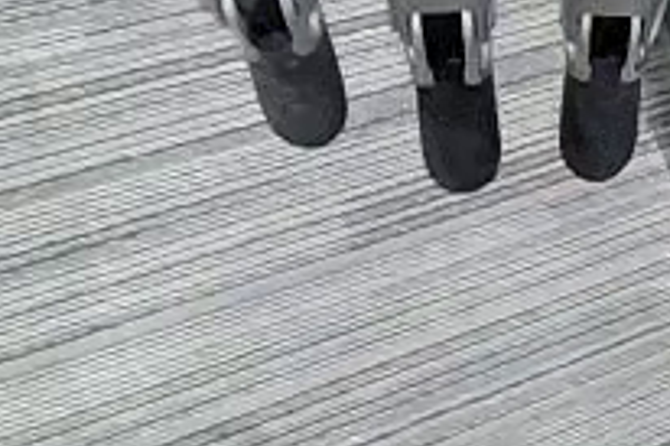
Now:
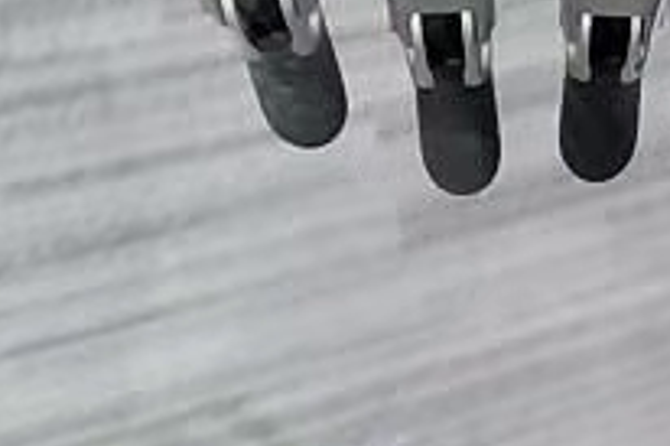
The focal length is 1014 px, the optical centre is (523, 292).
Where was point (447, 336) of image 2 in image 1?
[397, 330]
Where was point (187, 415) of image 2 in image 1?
[139, 424]
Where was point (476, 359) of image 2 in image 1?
[428, 351]
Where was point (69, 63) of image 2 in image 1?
out of view
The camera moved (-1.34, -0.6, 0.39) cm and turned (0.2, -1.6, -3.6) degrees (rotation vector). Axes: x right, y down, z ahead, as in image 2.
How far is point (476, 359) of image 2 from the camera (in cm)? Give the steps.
Match in image 1: (428, 351)
Lens distortion: small
Without the rotation = (428, 351) rotated by (-0.2, 1.6, 3.6) degrees = (453, 349)
Shift in x = 453 - 476 = -23 px
Pixels from centre = 453 - 523 = -70 px
Depth = (focal length * move right - pixels from centre * move ahead) / shift = (1014 * (-1.34) - (-70) * 0.39) / (-23) = (-1358.76 - (-27.3)) / (-23) = -1331.46 / (-23) = 57.9 cm
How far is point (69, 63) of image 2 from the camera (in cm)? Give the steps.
Match in image 1: out of view, so can't triangulate
Estimated depth ≈ 54.6 cm
